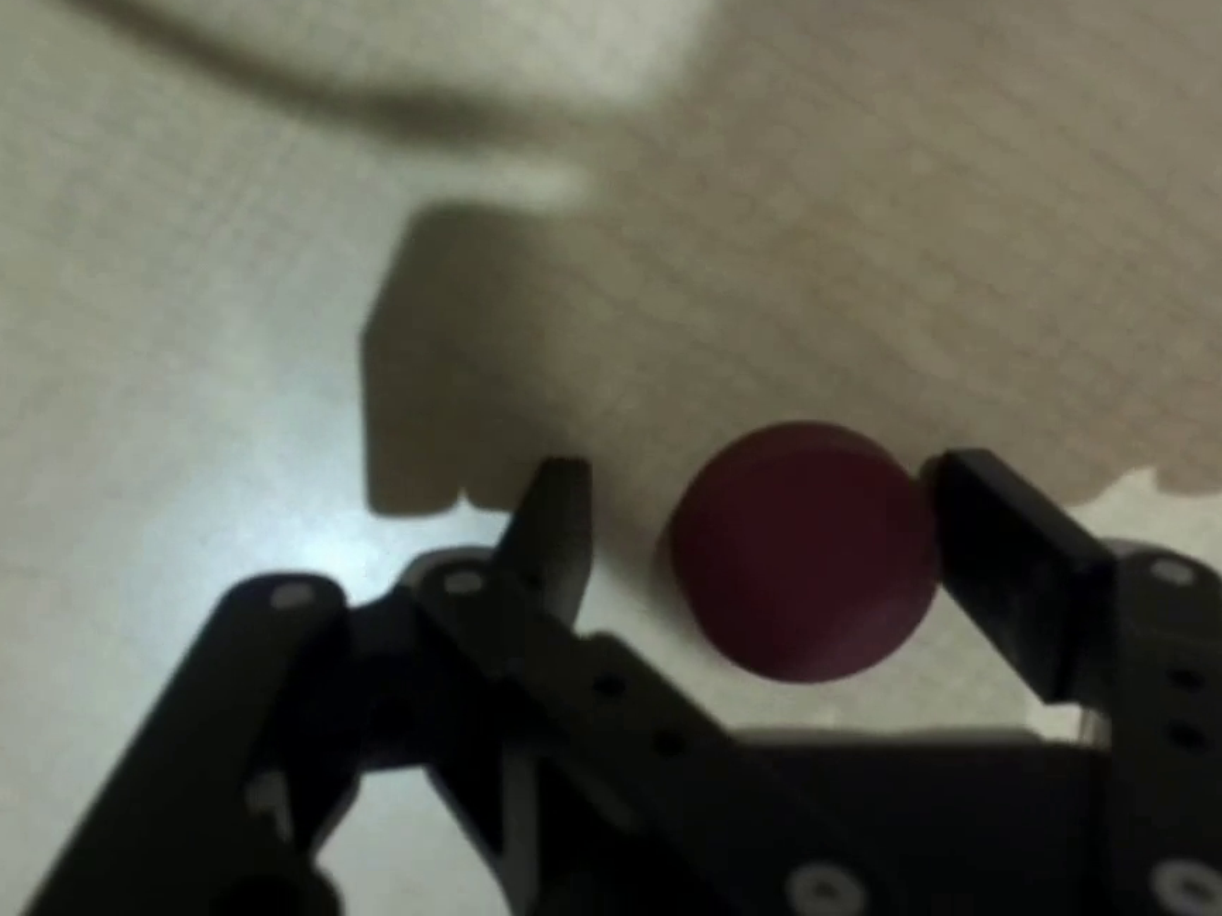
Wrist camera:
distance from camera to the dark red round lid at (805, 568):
16 cm.
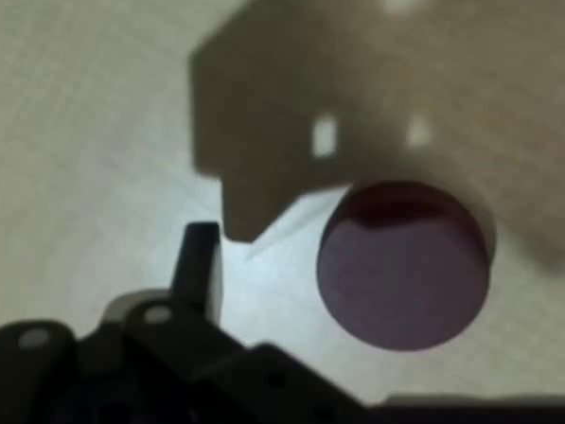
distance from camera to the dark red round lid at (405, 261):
16 cm.
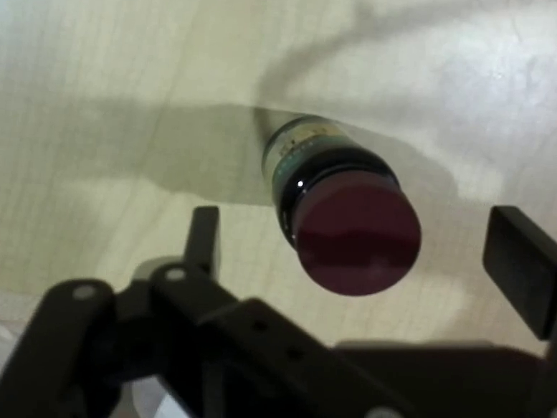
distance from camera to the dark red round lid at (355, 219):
17 cm.
